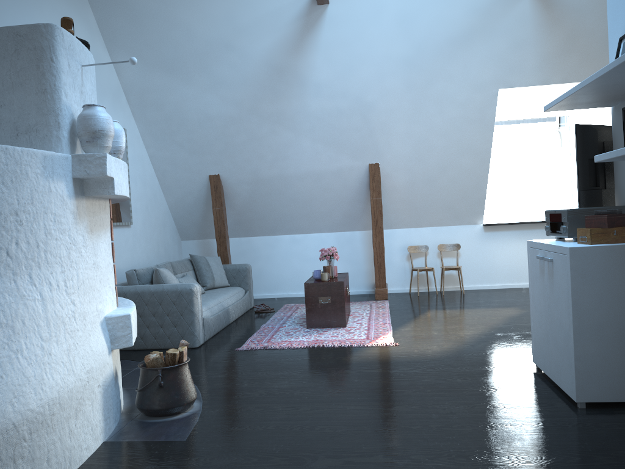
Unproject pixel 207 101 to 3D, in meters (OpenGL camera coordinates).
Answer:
(-1.32, 1.66, -6.78)

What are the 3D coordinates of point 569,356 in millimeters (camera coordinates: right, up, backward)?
(1491, -711, -3144)

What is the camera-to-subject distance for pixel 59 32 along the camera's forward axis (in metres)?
2.97

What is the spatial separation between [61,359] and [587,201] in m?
3.48

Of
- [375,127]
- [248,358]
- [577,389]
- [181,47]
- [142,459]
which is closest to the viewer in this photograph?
[142,459]

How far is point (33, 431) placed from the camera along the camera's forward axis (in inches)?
92.4

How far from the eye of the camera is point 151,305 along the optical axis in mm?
5170

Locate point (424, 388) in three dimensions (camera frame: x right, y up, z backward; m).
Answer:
(0.74, -1.02, -3.60)

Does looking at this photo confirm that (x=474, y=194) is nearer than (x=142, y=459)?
No

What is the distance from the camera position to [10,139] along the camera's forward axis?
296cm

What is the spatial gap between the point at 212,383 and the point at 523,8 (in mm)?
4984

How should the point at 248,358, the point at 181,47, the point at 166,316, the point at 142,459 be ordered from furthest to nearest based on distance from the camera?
the point at 181,47 → the point at 166,316 → the point at 248,358 → the point at 142,459

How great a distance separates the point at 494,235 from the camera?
25.8 feet

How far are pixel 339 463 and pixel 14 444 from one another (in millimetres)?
1411

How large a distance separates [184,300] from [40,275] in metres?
2.49

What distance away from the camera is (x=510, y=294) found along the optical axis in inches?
287

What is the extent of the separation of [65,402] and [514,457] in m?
2.14

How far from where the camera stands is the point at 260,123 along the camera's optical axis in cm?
695

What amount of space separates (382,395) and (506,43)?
4.45m

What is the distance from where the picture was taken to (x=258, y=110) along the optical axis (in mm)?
6821

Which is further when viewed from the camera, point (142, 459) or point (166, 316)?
point (166, 316)

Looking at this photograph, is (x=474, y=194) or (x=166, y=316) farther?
(x=474, y=194)

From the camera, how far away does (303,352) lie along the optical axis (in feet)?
15.6
